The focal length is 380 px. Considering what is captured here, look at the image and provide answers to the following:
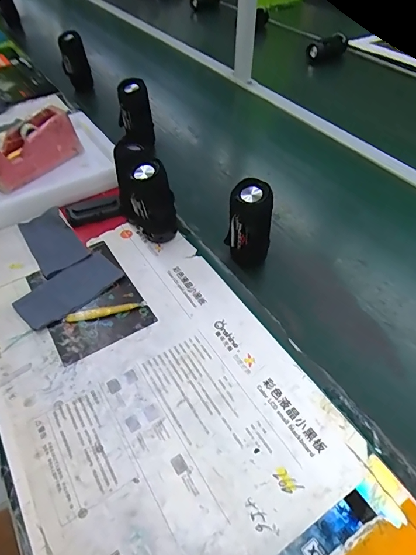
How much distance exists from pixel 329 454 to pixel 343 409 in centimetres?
6.2

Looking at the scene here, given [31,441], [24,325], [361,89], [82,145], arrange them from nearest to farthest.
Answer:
[31,441] < [24,325] < [82,145] < [361,89]

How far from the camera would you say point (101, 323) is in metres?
0.58

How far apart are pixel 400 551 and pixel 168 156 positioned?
90.3 cm

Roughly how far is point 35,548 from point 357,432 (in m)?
0.38

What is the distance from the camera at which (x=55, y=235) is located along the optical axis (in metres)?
0.69

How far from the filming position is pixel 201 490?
1.387 feet

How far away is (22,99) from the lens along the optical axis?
3.885 ft

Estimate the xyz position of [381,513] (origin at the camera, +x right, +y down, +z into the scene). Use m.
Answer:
(0.185, 0.253, 0.404)

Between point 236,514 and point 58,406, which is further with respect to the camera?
point 58,406

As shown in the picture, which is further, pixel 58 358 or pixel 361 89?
pixel 361 89

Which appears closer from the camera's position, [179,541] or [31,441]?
[179,541]

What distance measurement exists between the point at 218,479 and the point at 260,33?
1842 millimetres

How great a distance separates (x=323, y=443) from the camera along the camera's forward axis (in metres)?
0.46

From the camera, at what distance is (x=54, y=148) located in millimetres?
804

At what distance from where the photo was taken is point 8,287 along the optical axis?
24.66 inches

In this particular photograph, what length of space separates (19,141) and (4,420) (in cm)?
58.7

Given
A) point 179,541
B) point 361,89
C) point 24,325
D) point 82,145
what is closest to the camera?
point 179,541

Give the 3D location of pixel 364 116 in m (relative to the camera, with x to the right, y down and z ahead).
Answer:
(0.615, -0.631, 1.482)

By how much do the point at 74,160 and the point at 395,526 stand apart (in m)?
0.88

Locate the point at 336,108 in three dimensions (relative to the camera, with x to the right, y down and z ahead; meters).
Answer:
(0.501, -0.658, 1.471)

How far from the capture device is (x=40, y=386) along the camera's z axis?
502 mm

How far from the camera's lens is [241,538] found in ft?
1.28
